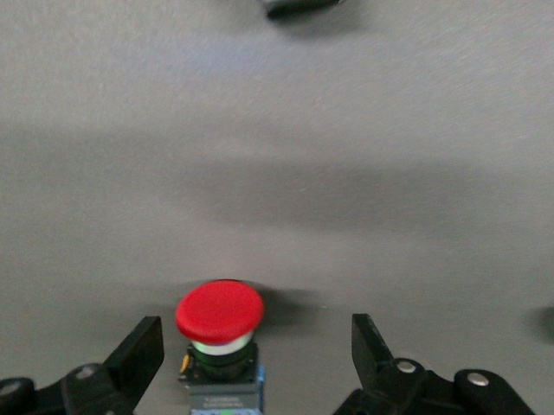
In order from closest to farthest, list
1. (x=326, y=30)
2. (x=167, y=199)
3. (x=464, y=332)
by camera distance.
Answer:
(x=326, y=30) < (x=167, y=199) < (x=464, y=332)

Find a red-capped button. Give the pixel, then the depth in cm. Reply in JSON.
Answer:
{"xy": [220, 311], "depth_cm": 14.8}

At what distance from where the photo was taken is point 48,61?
13.2 centimetres

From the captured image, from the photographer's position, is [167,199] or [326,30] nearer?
[326,30]

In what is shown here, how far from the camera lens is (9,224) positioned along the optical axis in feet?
0.507

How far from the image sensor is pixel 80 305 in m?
0.170

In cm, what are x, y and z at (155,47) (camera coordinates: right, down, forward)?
(-4.9, -6.5, 13.2)

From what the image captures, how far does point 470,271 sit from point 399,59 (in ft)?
0.363

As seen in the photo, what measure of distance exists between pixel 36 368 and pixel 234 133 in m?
0.170

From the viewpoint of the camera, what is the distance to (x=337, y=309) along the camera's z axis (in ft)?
0.576

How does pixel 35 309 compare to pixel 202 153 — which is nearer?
pixel 202 153

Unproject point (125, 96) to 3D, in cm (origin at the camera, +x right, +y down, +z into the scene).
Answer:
(-6.3, -4.7, 13.7)

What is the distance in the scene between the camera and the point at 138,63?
0.437ft

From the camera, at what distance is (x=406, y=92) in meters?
0.140

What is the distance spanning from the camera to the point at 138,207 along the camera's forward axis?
15.3 centimetres

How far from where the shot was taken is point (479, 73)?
0.455ft

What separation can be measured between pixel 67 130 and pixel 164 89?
0.046 m

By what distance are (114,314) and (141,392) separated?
5.6cm
